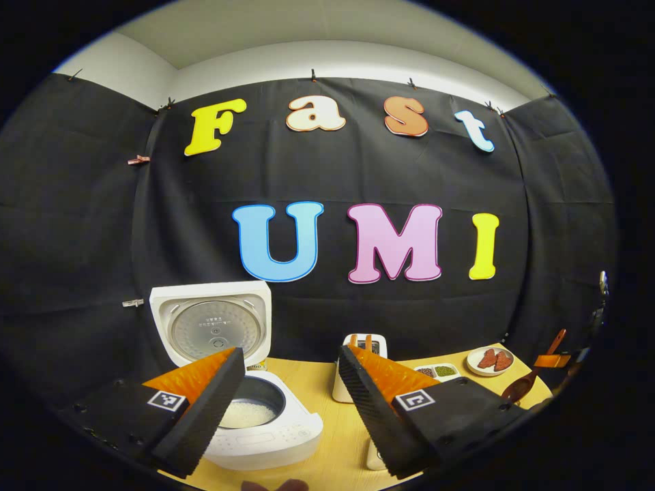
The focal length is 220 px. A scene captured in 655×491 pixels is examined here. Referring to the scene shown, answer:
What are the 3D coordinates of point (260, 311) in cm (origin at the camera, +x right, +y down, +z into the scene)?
(-13.2, 15.2, 40.6)

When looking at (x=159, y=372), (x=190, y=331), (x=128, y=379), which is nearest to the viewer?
(x=190, y=331)

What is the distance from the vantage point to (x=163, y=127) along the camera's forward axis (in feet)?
2.331

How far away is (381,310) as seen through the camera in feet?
2.411

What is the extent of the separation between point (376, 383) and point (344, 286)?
0.665 meters

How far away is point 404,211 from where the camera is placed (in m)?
0.733

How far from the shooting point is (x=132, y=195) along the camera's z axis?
2.173 ft

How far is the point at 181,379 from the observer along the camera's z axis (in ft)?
0.242

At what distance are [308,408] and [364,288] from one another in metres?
0.480

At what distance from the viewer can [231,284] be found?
377 mm

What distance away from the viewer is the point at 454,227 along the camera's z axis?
72.1 centimetres

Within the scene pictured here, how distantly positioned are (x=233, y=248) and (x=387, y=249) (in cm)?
55.2

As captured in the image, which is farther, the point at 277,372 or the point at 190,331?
the point at 277,372

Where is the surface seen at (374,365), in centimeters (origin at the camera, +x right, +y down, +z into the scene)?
(3.2, 8.1, 11.1)

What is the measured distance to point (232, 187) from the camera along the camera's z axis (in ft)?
2.414

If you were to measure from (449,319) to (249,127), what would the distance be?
3.884ft

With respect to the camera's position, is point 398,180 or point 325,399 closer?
point 325,399

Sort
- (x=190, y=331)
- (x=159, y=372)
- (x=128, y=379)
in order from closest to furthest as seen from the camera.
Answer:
(x=190, y=331)
(x=128, y=379)
(x=159, y=372)

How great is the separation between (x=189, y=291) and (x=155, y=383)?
306 mm

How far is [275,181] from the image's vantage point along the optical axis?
743mm

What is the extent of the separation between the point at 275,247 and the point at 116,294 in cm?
73.4

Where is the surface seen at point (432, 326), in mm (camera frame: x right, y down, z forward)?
(424, 348, 726)

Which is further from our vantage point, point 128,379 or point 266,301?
point 128,379
